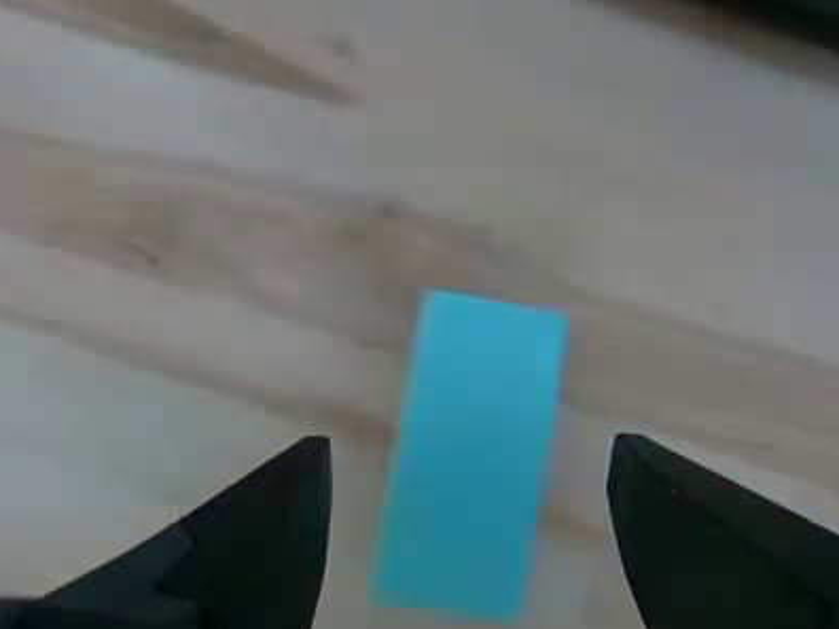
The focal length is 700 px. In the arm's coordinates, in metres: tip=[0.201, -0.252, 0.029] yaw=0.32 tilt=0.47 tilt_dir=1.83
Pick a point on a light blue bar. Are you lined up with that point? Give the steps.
Light blue bar: at (469, 452)
Going straight down, the gripper lands at: (457, 459)
Error right in the image ≈ 0.003 m
Error up in the image ≈ 0.001 m
Image right, in the arm's axes = (cos(yaw), sin(yaw)) = (cos(0.32), sin(0.32)) = (0.949, 0.315)
Image up, in the arm's axes = (-sin(yaw), cos(yaw)) = (-0.315, 0.949)
Move = error right * image right + error up * image up = 0.003 * (0.949, 0.315) + 0.001 * (-0.315, 0.949) = (0.003, 0.002) m
New position = tip + move = (0.201, -0.252) + (0.003, 0.002) = (0.204, -0.250) m
Distance to move = sqrt(0.003^2 + 0.002^2) = 0.004 m
Lined up (within 0.02 m)? 0.004 < 0.02, so yes
